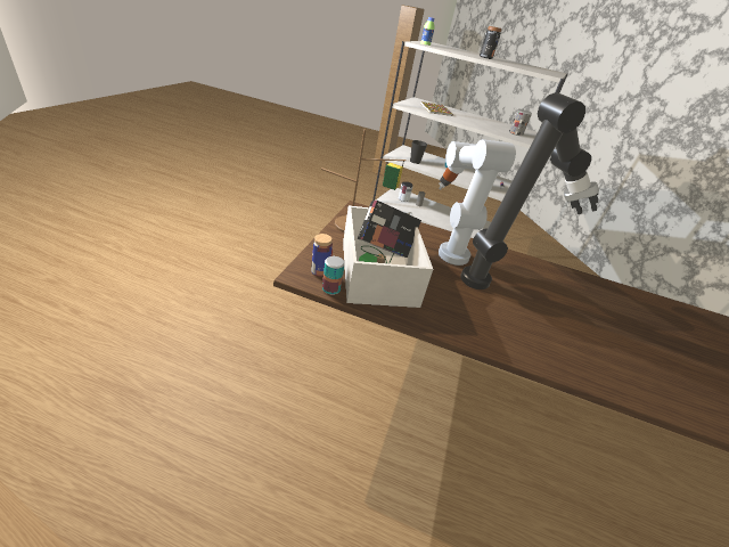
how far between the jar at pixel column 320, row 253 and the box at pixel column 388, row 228 0.28 m
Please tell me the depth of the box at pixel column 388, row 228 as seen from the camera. 1.37 m
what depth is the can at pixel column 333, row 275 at 1.23 m
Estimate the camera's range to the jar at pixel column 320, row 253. 1.28 m
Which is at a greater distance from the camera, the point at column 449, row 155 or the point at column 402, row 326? the point at column 449, row 155
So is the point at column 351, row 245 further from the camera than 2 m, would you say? no
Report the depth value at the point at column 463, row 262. 1.55 m
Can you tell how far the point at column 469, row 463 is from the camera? 1.70 m
